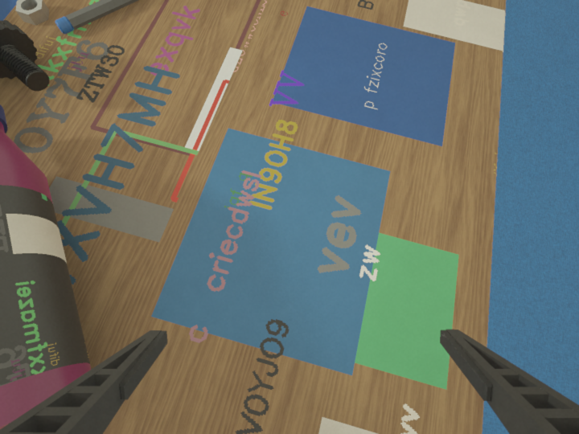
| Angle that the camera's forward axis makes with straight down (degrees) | 22 |
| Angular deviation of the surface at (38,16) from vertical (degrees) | 0 |
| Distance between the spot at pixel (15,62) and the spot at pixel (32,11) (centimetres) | 7.2 |
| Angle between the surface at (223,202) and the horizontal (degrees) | 0 |
